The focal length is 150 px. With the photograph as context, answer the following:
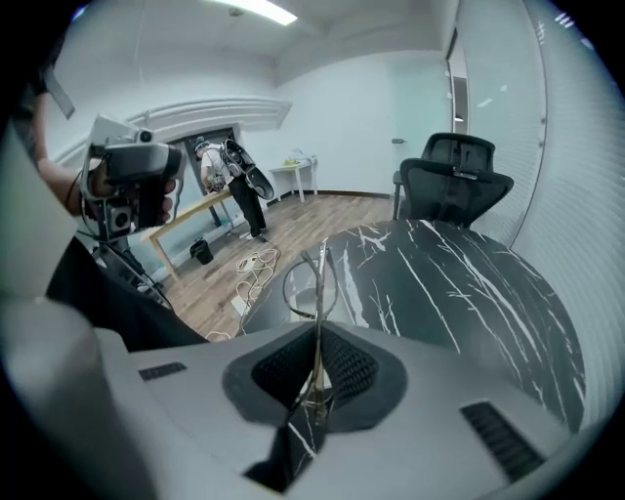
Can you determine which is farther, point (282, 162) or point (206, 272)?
point (282, 162)

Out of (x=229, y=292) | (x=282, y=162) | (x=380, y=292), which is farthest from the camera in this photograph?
(x=282, y=162)

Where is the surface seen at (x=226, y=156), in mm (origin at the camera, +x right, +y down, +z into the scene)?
(-987, -995, 1316)

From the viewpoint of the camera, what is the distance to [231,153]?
136.9 centimetres

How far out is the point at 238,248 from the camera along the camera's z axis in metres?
1.820

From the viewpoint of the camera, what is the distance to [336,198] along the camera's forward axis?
9.065 ft

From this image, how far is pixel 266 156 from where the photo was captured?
8.785ft

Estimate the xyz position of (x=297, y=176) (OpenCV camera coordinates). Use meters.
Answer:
(-0.350, -1.319, 2.555)

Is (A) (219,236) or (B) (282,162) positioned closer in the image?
(A) (219,236)

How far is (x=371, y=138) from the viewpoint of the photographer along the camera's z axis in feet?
6.535

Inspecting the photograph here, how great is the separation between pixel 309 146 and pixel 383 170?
5.000ft

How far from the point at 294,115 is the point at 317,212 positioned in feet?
6.991

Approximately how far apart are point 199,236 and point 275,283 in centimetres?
263.0

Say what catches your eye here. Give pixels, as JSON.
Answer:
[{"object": "glasses", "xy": [310, 285]}]

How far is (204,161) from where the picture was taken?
48.89 inches

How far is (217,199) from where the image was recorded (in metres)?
1.544

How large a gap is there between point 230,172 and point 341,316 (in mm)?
1854

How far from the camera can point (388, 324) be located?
211mm
